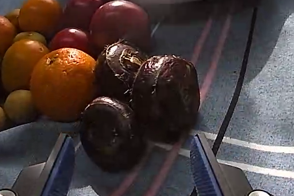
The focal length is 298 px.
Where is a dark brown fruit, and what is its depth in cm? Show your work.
Location: (112, 132)
Endpoints: (92, 100), (128, 170)
Span in the image = √((128 - 92)² + (170 - 100)²) = 79 px
True span ≈ 4.1 cm
Distance from the camera = focal length × true span / span in the image = 298 × 4.1 / 79 = 15.5 cm
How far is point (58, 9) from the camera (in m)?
0.243
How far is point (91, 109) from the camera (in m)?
0.151
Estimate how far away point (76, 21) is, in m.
0.220
